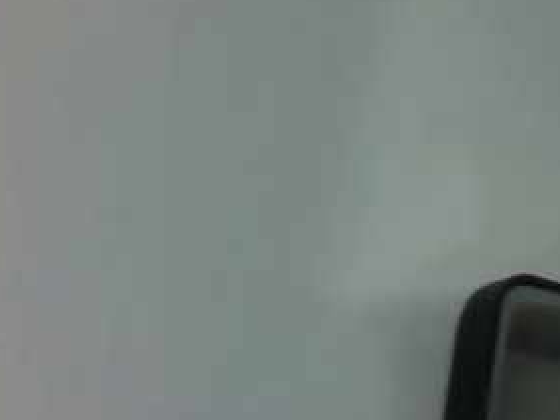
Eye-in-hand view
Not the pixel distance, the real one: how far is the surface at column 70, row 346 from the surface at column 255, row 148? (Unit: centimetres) Around 5.2 cm.
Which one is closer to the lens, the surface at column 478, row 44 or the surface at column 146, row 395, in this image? The surface at column 146, row 395.
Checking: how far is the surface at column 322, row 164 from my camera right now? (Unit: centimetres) Around 23.9 cm.
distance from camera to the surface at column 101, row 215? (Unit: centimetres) Around 22.5 cm.
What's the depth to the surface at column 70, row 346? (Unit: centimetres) Around 22.0 cm.
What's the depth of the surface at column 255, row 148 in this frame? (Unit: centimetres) Around 23.6 cm.
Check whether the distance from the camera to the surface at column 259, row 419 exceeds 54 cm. No.
